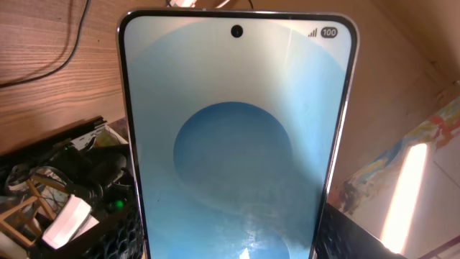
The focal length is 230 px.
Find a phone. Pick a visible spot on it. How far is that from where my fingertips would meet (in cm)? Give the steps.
Where the fingertips would meet: pixel (228, 212), depth ≈ 9.5 cm
Phone: pixel (237, 75), depth ≈ 7.2 cm
Forward = object depth - fingertip depth = 7.2 - 9.5 = -2.3 cm
Right of the fingertips ≈ 0.3 cm
Down from the fingertips ≈ -5.0 cm
Total distance = √(forward² + right² + down²) = √((-2.3)² + 0.3² + (-5.0)²) = 5.5 cm
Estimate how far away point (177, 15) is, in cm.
6.7
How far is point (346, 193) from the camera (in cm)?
264.3
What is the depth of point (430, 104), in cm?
78.2
